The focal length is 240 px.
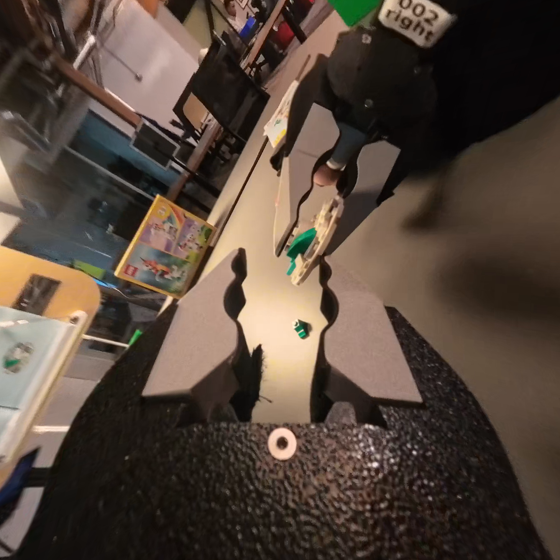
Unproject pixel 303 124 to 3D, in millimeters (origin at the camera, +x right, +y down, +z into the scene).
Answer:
(15, -102, 155)

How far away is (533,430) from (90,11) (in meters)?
6.803

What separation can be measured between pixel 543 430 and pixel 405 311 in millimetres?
82

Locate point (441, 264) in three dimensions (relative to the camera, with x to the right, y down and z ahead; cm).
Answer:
(11.2, -1.1, 16.5)

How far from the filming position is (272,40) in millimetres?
4476

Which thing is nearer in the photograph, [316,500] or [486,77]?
[316,500]

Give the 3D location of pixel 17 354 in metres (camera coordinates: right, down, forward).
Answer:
(-0.387, 0.110, 0.349)

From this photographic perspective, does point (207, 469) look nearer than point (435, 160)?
Yes

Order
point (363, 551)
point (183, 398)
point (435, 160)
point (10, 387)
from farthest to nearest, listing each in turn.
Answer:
point (10, 387)
point (435, 160)
point (183, 398)
point (363, 551)

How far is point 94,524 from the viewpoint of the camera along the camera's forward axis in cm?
4.0

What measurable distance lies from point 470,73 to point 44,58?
5.725 meters

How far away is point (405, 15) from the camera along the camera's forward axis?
0.450ft

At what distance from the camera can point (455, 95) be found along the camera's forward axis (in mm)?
172

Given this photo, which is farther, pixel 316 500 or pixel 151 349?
pixel 151 349

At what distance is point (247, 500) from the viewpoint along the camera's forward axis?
42 millimetres

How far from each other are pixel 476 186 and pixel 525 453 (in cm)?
16.0

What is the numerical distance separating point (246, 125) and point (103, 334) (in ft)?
16.271

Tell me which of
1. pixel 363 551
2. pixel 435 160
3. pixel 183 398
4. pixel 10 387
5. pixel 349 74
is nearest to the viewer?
pixel 363 551

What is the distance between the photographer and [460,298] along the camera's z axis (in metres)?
0.148

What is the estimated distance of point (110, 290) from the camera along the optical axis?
0.670 meters

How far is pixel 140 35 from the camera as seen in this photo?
467.2 centimetres

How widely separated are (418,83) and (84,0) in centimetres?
642.4

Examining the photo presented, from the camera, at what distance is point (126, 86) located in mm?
4799
